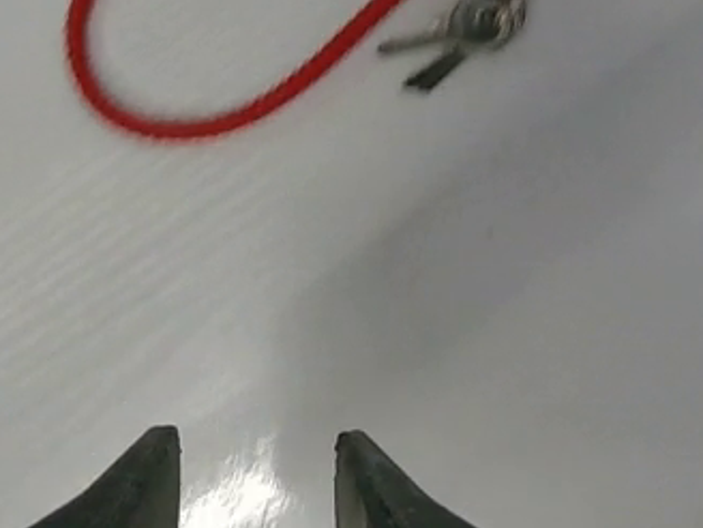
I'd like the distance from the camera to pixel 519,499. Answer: 217 mm
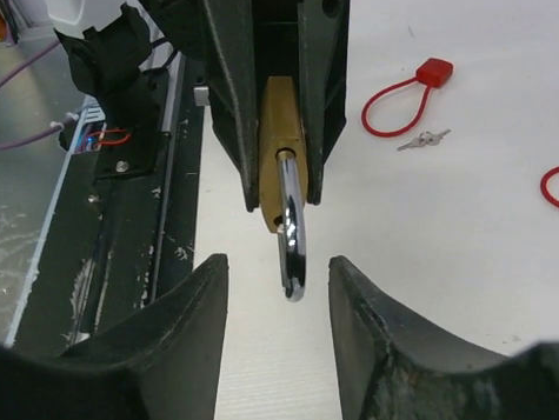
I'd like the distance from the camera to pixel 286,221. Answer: 142 mm
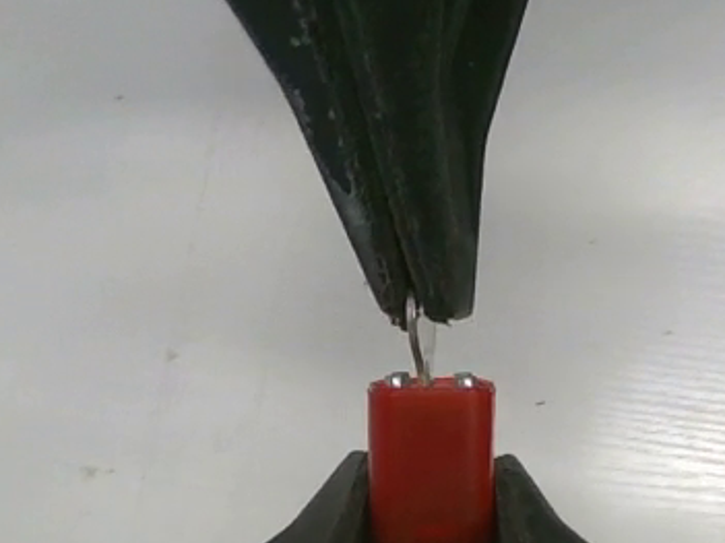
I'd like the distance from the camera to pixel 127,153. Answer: 395 mm
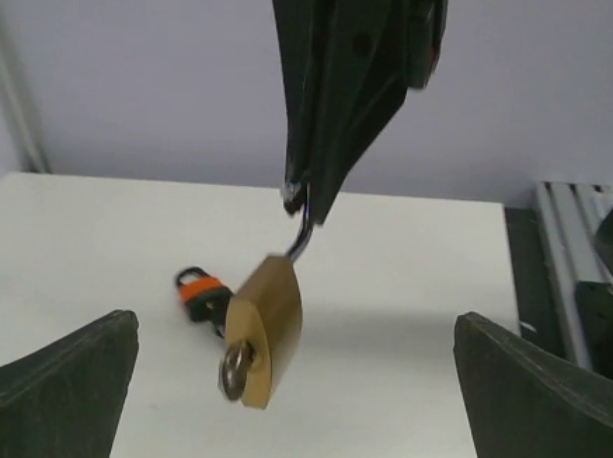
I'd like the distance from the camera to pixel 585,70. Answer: 629 mm
